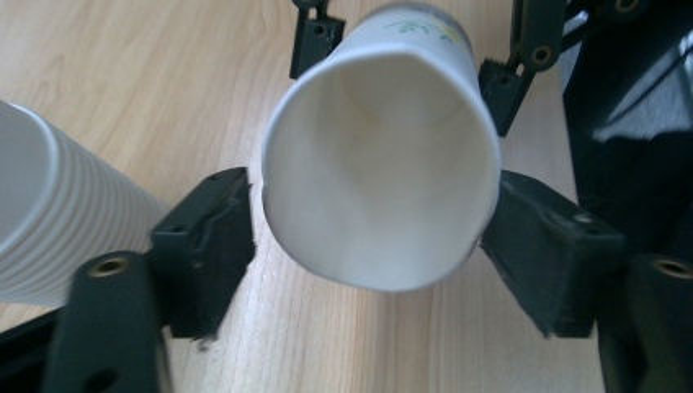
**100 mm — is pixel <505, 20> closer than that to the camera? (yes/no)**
no

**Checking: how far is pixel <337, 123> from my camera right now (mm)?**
It's roughly 134 mm from the lens.

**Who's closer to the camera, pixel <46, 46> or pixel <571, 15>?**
That would be pixel <571, 15>.

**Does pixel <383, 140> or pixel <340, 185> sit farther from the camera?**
It would be pixel <383, 140>.

